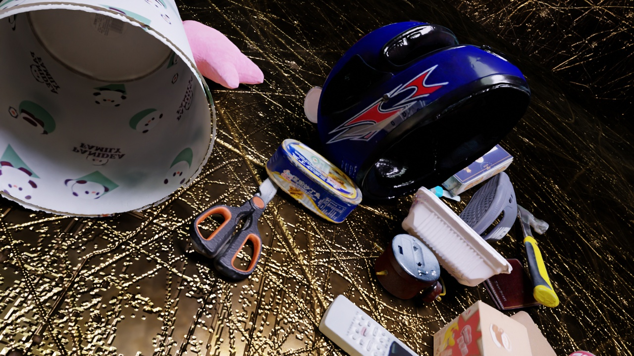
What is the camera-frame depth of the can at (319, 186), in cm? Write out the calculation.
Edge pixels: (275, 151), (353, 210)
True span across the line of sight ≈ 14.6 cm
Span in the image = √((353 − 275)² + (210 − 151)²) = 98 px
Focal length ≈ 450 px
Distance from the camera = focal length × true span ÷ span in the image = 450 × 14.6 ÷ 98 = 67.0 cm
